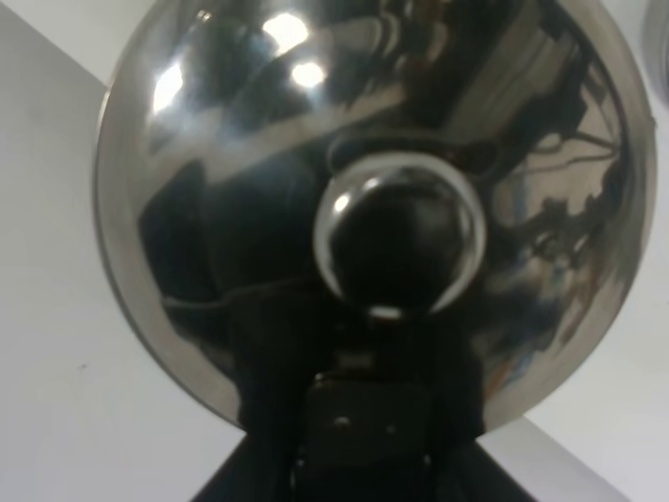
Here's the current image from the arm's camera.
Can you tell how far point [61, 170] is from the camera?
385 millimetres
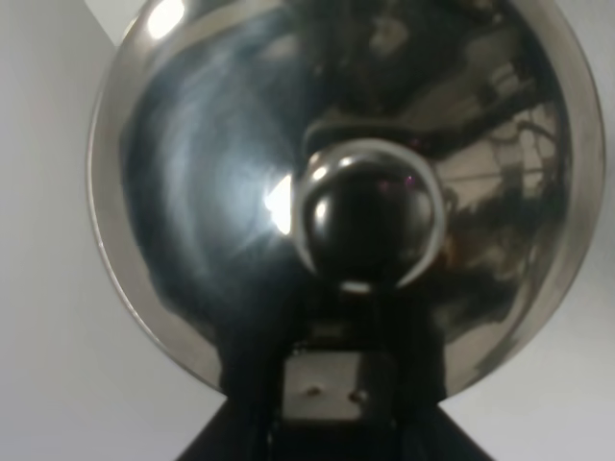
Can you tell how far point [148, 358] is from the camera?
385 millimetres
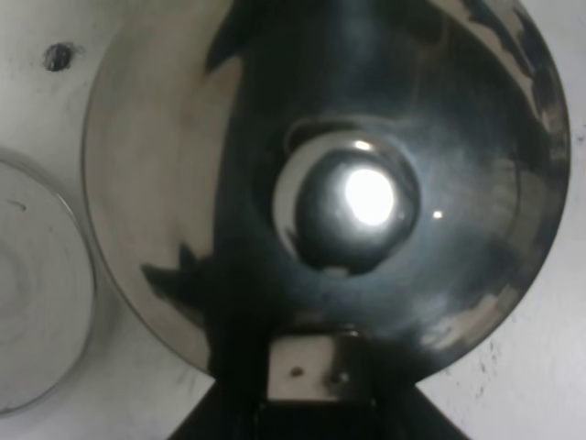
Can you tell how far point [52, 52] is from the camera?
206 millimetres
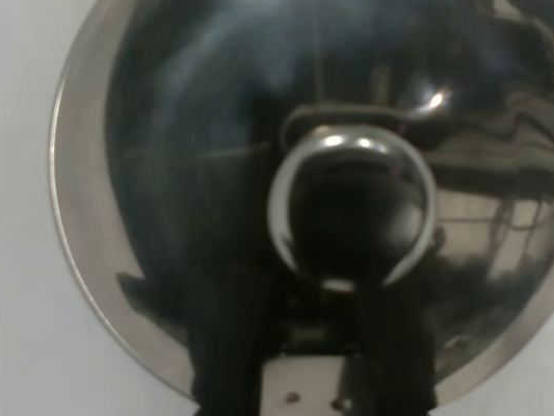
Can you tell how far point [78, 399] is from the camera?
365 millimetres
